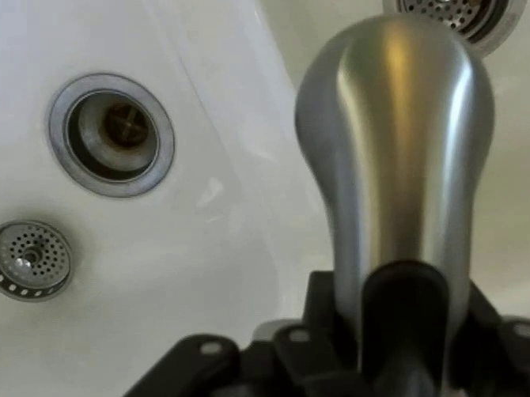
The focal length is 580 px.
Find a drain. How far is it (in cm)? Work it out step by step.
Position in the image: (24, 248)
Opposite edges: (26, 221), (26, 300)
Size in the image = 300 - 221 = 79 px
Physical size ~ 7.8 cm
Distance = focal length * physical size / size in the image = 580 * 7.8 / 79 = 57.3 cm
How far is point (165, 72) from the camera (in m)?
0.49
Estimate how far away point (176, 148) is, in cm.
51.9
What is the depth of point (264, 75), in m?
0.33
